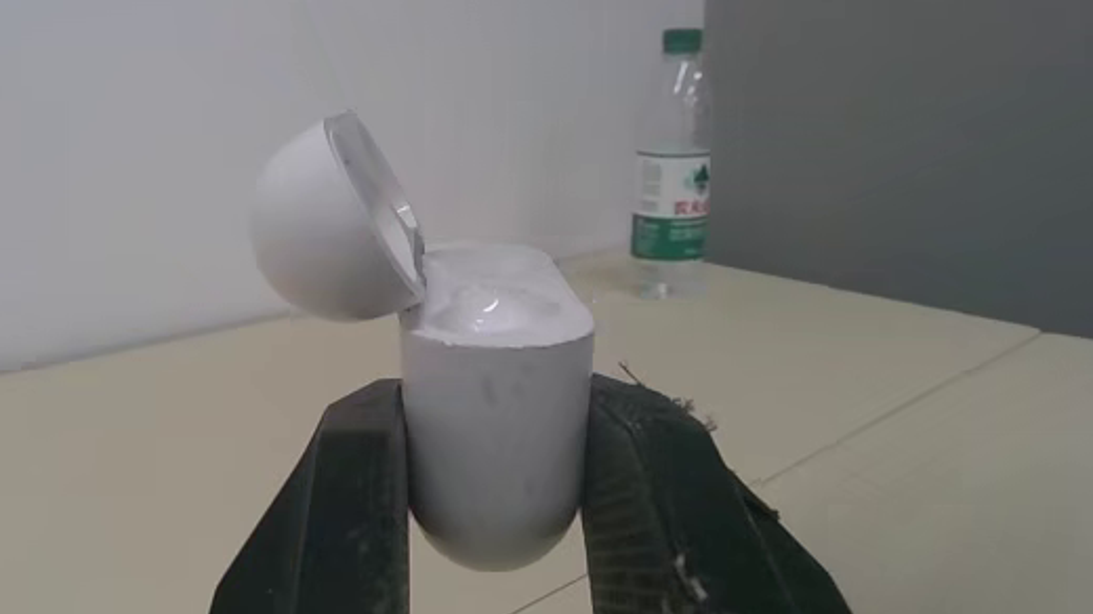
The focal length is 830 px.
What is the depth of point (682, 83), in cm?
66.4
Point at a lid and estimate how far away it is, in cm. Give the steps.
Position in the image: (337, 242)
Endpoints: (288, 144), (374, 315)
Size in the image = sqrt((374 - 288)^2 + (315 - 144)^2) = 191 px
Real size ≈ 1.9 cm
Depth = focal length * real size / size in the image = 830 * 1.9 / 191 = 8.3 cm
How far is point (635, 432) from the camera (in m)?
0.080
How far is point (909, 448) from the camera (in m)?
0.430
